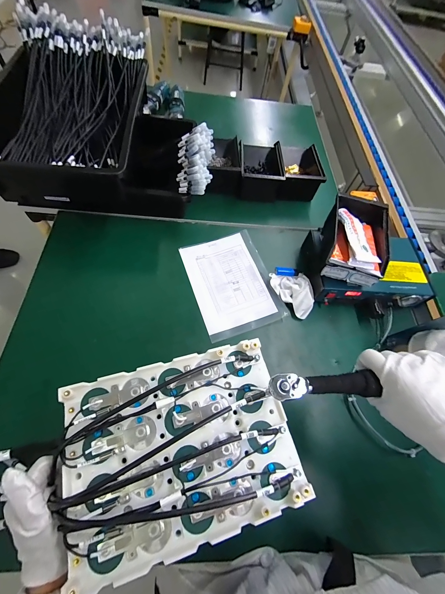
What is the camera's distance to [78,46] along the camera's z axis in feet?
1.969

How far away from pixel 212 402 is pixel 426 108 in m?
1.442

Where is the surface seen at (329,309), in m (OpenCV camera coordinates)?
(0.228, 0.026, 0.537)

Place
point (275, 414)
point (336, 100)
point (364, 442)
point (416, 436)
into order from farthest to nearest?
point (336, 100), point (364, 442), point (275, 414), point (416, 436)

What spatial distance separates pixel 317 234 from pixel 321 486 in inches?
18.63

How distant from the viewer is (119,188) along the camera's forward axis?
48.1 centimetres

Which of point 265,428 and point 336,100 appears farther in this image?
point 336,100

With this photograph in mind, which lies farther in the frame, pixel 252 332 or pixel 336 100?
pixel 336 100

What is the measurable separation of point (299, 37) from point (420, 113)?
2.205ft

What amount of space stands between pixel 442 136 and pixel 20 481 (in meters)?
1.464

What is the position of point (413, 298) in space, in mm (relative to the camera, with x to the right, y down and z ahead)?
(384, 4, 506)

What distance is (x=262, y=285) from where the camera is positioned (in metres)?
0.544

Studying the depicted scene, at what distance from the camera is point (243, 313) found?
1.716 ft

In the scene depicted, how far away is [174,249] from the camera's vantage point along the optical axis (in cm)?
57.3

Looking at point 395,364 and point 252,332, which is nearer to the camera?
point 395,364

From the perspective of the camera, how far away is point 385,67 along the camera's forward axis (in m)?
1.284

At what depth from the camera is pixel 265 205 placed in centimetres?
68.0

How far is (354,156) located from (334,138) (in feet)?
0.647

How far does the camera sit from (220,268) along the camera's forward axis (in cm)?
56.4

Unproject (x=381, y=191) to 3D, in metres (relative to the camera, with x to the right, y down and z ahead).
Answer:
(0.433, -0.287, 0.688)

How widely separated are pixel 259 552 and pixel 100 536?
24.3 centimetres

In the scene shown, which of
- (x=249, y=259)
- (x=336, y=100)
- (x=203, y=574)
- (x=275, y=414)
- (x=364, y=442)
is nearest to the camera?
(x=275, y=414)

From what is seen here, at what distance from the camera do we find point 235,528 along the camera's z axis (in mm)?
242
